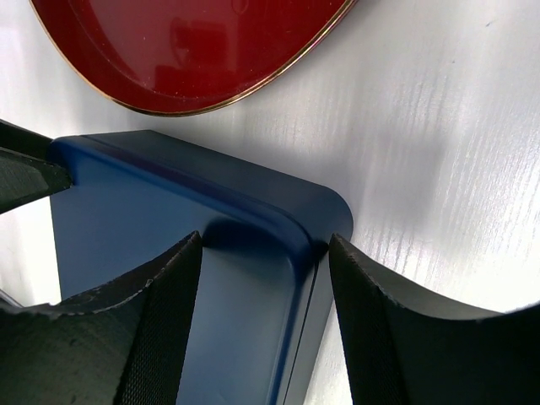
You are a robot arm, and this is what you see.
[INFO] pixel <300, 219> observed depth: 5.6 inches.
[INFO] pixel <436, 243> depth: 6.4 inches.
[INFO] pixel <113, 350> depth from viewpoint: 2.6 inches.
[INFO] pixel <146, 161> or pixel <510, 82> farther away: Pixel <146, 161>.
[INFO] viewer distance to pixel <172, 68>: 8.5 inches.
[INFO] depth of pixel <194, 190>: 6.1 inches.
